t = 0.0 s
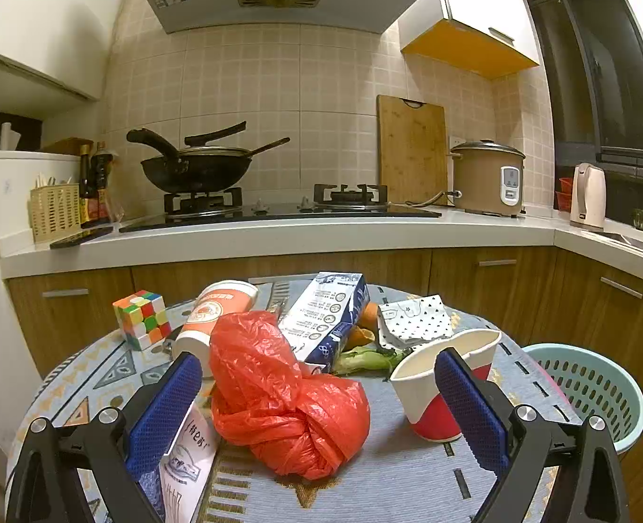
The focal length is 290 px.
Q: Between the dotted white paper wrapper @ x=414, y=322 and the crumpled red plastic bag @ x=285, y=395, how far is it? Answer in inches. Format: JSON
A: {"value_in": 7.7}
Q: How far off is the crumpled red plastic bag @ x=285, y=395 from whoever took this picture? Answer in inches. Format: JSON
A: {"value_in": 6.5}
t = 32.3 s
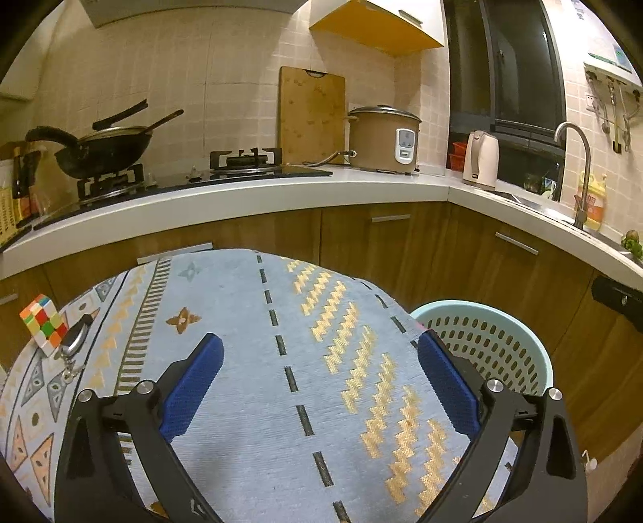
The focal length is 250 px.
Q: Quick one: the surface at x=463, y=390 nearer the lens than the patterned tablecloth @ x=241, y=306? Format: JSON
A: {"value": true}
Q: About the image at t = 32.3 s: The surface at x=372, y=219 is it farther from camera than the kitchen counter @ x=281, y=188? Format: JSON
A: {"value": true}
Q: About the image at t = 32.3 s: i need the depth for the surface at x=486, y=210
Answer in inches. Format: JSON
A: {"value_in": 22.3}
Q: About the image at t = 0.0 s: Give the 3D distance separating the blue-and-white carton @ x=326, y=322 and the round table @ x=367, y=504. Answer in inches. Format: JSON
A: {"value_in": 6.5}
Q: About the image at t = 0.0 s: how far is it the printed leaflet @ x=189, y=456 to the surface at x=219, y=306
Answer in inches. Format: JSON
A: {"value_in": 6.9}
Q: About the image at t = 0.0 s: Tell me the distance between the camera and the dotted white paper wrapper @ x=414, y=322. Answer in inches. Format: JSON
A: {"value_in": 12.3}
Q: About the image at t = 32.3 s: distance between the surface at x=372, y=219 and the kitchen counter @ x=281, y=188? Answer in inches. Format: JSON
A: {"value_in": 9.6}
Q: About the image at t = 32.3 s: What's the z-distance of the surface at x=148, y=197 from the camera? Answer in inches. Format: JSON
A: {"value_in": 13.8}
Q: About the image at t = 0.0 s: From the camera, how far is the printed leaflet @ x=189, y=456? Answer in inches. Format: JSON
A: {"value_in": 5.6}
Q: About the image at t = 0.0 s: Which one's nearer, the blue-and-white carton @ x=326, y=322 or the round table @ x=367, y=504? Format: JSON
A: {"value": "round table"}
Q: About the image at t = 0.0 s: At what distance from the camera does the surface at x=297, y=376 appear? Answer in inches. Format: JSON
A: {"value_in": 6.9}
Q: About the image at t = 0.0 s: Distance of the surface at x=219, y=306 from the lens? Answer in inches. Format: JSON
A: {"value_in": 11.8}
